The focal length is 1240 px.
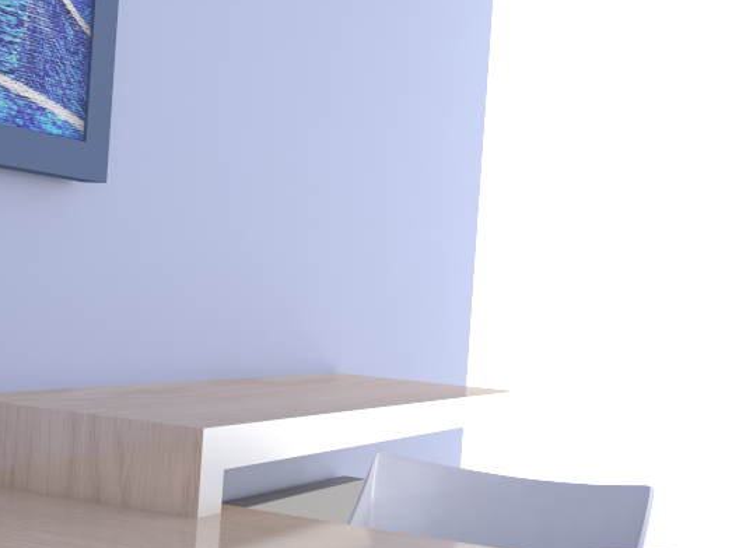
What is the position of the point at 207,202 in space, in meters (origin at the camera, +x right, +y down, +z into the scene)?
(-0.32, -0.14, 2.48)

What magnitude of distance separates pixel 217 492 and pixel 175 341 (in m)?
0.73

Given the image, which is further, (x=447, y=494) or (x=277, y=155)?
(x=277, y=155)

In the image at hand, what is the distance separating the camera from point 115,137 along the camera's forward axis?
2.21 m

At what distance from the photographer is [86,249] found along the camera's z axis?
7.05 feet

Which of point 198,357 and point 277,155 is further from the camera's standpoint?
point 277,155

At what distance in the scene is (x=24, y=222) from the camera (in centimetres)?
201

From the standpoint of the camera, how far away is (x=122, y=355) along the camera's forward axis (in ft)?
7.41

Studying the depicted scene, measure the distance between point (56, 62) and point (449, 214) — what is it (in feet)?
6.03

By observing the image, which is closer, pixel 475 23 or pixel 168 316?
pixel 168 316

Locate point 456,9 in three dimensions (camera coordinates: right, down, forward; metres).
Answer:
(0.26, -0.76, 3.60)

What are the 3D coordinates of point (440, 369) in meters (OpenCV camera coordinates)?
(0.22, 0.28, 3.63)

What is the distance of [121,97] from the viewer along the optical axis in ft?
7.27

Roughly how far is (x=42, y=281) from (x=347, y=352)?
1.16 metres

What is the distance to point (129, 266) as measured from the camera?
7.43ft

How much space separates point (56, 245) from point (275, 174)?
73cm

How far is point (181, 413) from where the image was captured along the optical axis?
6.08 feet

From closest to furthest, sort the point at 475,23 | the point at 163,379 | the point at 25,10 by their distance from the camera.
1. the point at 25,10
2. the point at 163,379
3. the point at 475,23

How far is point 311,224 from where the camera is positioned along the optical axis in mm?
2878

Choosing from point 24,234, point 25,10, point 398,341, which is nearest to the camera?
point 25,10

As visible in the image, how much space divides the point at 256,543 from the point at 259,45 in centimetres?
137

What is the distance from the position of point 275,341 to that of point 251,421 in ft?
3.14

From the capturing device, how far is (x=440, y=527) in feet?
6.30
